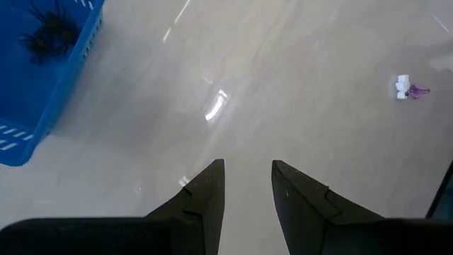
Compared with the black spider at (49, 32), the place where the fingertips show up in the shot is lower.
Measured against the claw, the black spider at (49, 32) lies left.
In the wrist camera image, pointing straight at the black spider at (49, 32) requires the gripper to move up.
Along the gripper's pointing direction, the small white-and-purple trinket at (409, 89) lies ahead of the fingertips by 10 inches.
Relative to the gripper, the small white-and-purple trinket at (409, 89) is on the right.
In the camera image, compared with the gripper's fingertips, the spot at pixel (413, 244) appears lower.
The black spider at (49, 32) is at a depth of 8 inches.
